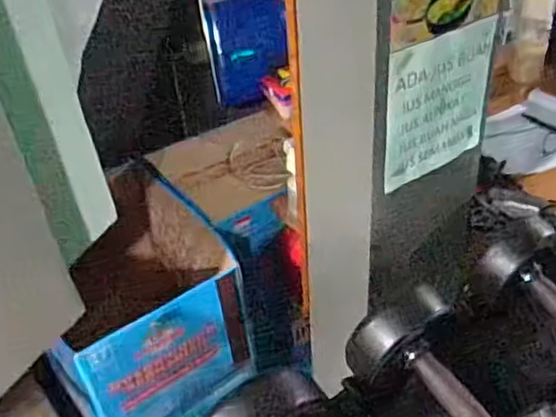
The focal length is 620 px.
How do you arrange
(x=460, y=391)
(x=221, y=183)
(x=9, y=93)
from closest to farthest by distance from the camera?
(x=460, y=391)
(x=9, y=93)
(x=221, y=183)

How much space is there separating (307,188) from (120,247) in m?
0.594

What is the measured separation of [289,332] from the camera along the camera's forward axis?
1.318 metres

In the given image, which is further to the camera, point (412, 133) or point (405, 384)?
point (412, 133)

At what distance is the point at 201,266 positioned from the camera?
3.866 ft

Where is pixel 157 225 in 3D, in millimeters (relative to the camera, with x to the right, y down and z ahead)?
(-241, 34, 1331)

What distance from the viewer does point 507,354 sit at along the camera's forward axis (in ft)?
2.676

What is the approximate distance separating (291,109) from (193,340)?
432 millimetres

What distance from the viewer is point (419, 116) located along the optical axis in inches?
34.24

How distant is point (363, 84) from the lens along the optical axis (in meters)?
0.807

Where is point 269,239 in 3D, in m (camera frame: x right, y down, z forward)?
(-0.013, 0.062, 1.276)

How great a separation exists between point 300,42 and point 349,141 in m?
0.157

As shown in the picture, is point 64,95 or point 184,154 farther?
point 184,154

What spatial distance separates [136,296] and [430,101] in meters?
0.895

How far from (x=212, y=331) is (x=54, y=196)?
376 mm

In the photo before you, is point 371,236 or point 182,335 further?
point 182,335

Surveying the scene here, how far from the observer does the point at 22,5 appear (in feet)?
2.452

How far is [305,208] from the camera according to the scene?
1093 mm

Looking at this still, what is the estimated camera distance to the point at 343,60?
0.825 meters

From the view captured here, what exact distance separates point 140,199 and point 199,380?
18.60 inches

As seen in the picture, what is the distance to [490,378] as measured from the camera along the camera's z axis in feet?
2.712

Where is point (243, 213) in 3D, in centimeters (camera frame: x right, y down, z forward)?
(-6.4, 1.0, 124.9)

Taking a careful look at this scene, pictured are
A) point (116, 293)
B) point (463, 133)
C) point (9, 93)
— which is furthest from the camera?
point (116, 293)
